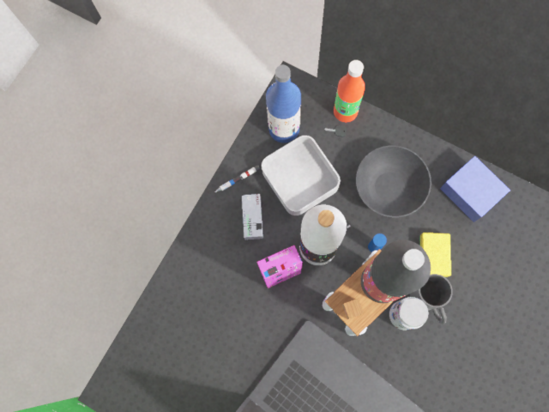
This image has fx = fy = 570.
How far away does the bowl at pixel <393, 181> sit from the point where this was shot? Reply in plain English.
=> The bowl at pixel <393, 181> lies at roughly 4.5 feet from the camera.
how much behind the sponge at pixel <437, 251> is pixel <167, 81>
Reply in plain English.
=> Pixel <167, 81> sits deeper in the scene than the sponge at pixel <437, 251>, by 3.8 feet.
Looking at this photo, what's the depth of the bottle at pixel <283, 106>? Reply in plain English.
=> The distance from the camera to the bottle at pixel <283, 106> is 4.0 feet.
